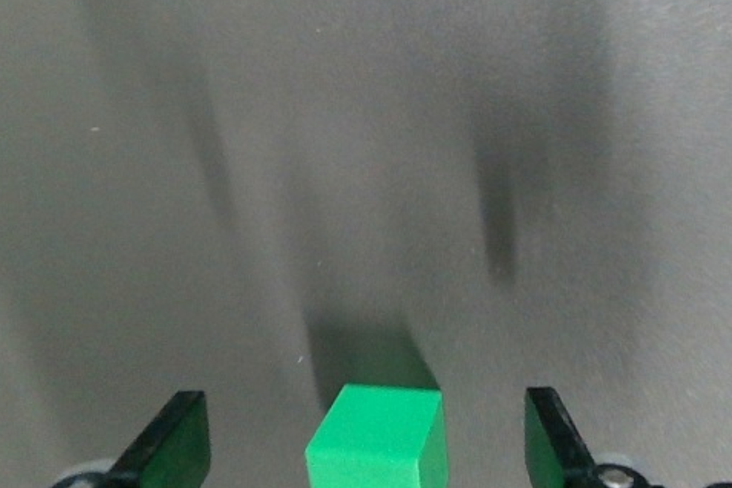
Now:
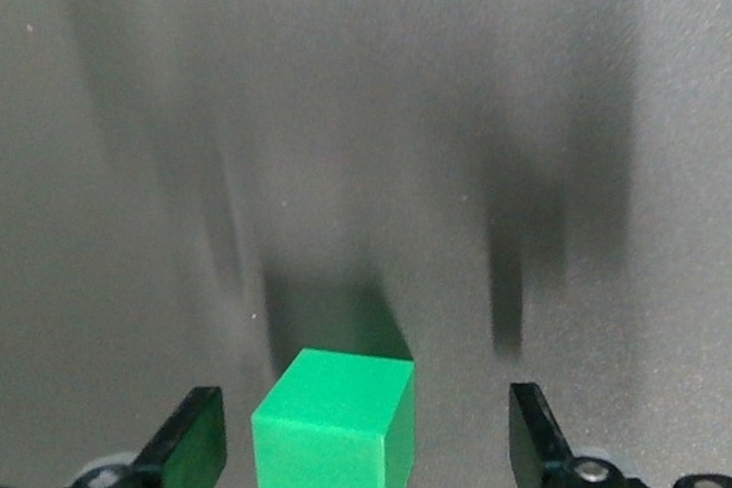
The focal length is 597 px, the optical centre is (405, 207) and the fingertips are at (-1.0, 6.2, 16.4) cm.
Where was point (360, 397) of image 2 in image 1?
[395, 426]
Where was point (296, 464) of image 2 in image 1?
out of view
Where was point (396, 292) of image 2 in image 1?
[421, 330]
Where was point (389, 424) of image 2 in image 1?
[422, 449]
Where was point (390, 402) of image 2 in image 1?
[422, 429]
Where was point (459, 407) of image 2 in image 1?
[484, 427]
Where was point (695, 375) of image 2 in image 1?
[696, 383]
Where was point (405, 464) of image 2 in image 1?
[440, 484]
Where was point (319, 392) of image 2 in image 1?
[360, 423]
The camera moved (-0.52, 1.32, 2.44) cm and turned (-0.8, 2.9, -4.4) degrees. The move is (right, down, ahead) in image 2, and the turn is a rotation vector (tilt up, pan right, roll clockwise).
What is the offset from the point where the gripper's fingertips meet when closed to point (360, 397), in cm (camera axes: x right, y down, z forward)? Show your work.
Match in image 1: (395, 426)
Lens distortion: small
Corrected for the turn = (395, 426) rotated by (0.8, -2.9, 4.4) degrees = (348, 415)
Shift in y = 415 - 397 = 18 px
Pixels from centre = 415 - 207 = 208 px
Depth = (focal length * move down - pixels from centre * move ahead) / shift = (597 * 1.32 - 208 * 2.44) / 18 = (788.04 - 507.52) / 18 = 280.52 / 18 = 15.6 cm
Right of the camera = (x - centre x) * depth / focal length = (360 - 405) * 15.6 / 597 = -1.2 cm
Down from the camera = (y - centre y) * depth / focal length = (397 - 207) * 15.6 / 597 = 5.0 cm
From the fingertips = (right, down, depth) - fingertips = (-1.2, 5.0, 15.6) - (-1.0, 6.2, 16.4) = (-0.2, -1.2, -0.8) cm
Is that point where the fingertips would close? maybe
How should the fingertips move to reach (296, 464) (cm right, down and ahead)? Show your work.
Match in image 1: out of view, so can't triangulate
Depth by eye ≈ 14.6 cm
Right of the camera = (x - centre x) * depth / focal length = (296 - 405) * 14.6 / 597 = -2.7 cm
Down from the camera = (y - centre y) * depth / focal length = (464 - 207) * 14.6 / 597 = 6.3 cm
From the fingertips = (right, down, depth) - fingertips = (-2.7, 6.3, 14.6) - (-1.0, 6.2, 16.4) = (-1.7, 0.1, -1.8) cm
Is that point where the fingertips would close? yes
